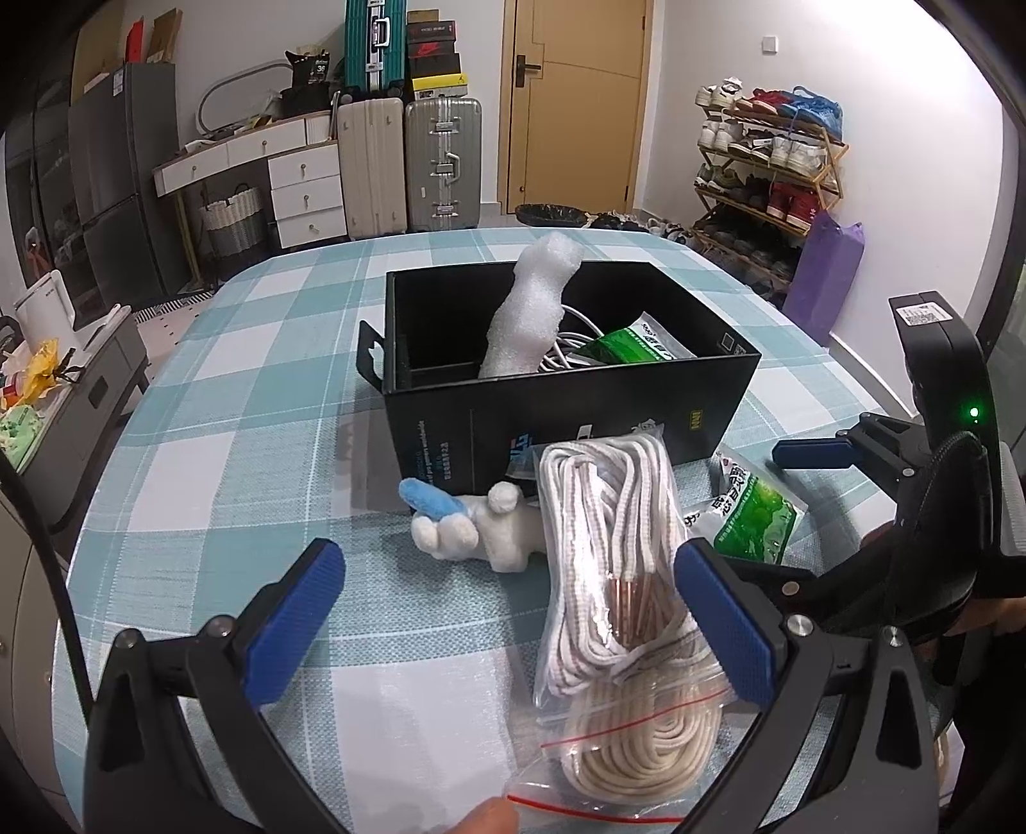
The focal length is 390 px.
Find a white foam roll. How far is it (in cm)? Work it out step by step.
Position in the image: (529, 308)
Edge pixels: (504, 300), (561, 319)
Size in pixels = sqrt((561 - 504)^2 + (319 - 300)^2) = 60 px
Real size: about 3.1 cm
Depth = focal length * real size / size in pixels = 390 * 3.1 / 60 = 20.1 cm
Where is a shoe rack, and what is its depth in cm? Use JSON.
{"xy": [764, 174], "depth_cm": 117.8}
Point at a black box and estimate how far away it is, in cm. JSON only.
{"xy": [578, 411], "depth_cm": 15.9}
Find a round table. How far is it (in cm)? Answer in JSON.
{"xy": [212, 411], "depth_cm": 22.5}
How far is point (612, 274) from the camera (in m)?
0.246
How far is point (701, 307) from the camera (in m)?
0.205
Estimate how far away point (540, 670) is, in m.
0.112
